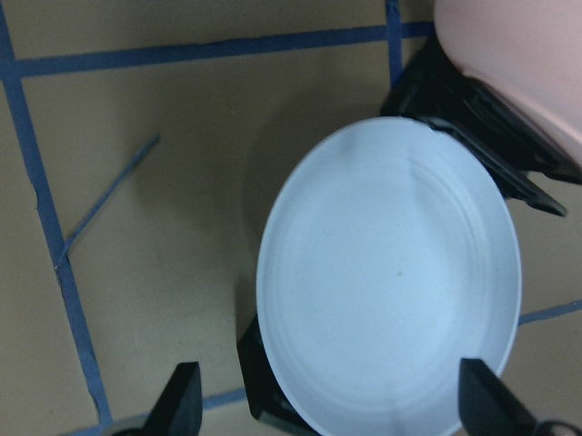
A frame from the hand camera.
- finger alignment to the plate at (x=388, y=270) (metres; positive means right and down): (+0.046, -0.014)
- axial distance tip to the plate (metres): 0.105
